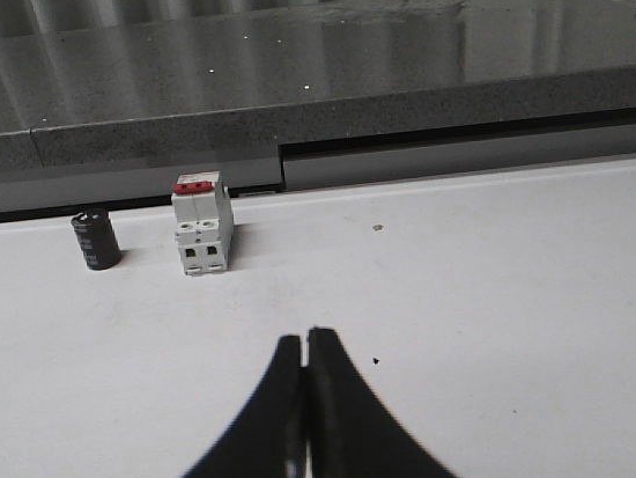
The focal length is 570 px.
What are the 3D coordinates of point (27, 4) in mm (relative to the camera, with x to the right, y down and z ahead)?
(-529, -427, 1019)

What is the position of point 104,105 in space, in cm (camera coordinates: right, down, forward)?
(-21.8, -13.6, 57.6)

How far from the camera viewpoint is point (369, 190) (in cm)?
57.0

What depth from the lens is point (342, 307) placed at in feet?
1.362

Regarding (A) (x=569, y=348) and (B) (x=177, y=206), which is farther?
(B) (x=177, y=206)

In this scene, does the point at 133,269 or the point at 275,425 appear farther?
the point at 133,269

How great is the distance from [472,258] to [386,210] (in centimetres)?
10.7

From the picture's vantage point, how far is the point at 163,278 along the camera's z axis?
18.53 inches

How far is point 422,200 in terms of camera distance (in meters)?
0.541

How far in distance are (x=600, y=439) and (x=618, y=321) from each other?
102 millimetres

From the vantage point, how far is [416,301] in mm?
412

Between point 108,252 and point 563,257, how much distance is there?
0.370 metres

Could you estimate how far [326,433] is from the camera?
84 millimetres

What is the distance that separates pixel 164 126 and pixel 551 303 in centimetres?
36.2

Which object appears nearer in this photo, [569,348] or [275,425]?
[275,425]

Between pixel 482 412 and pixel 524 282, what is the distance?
0.425ft

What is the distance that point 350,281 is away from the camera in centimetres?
44.1

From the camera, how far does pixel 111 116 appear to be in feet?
1.776

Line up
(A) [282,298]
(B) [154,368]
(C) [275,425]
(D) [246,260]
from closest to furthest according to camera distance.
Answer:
(C) [275,425]
(B) [154,368]
(A) [282,298]
(D) [246,260]

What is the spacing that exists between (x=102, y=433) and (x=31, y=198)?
1.113 feet

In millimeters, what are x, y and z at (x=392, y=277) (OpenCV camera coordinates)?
(57, 29, 441)

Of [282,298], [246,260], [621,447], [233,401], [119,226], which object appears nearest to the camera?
[621,447]

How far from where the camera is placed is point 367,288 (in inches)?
16.99
